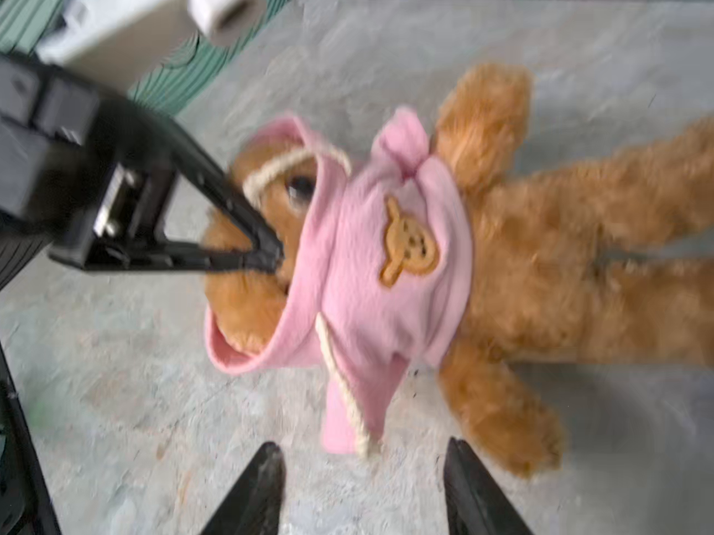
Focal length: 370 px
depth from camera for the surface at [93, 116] roughly 4.7 inches
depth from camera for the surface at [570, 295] roughly 7.4 inches
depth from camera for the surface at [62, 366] roughly 16.9 inches
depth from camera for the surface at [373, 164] roughly 7.4 inches
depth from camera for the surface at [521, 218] roughly 7.6 inches
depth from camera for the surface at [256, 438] roughly 11.9 inches
